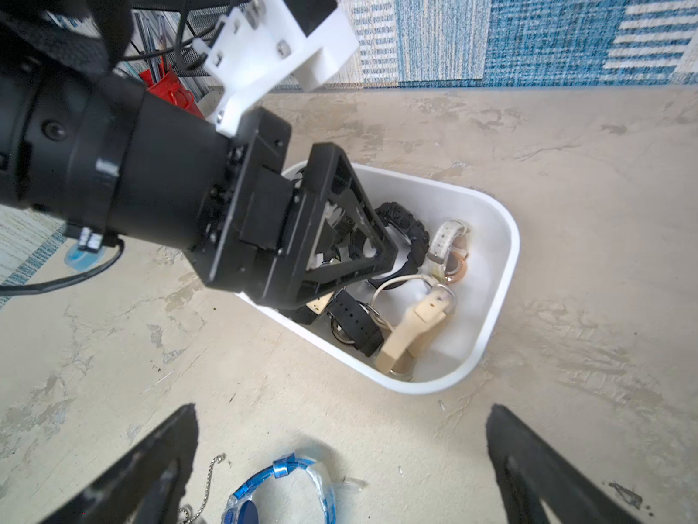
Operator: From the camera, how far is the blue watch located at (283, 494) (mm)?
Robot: Somewhere near 230 mm.
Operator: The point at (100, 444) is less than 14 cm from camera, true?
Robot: No
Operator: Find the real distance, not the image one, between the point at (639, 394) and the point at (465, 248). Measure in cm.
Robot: Estimated: 15 cm.
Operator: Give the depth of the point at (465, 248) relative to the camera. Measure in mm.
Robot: 275 mm or so.
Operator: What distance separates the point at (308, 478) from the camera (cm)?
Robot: The camera is 23 cm from the point at (308, 478).
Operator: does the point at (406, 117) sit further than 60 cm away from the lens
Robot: No
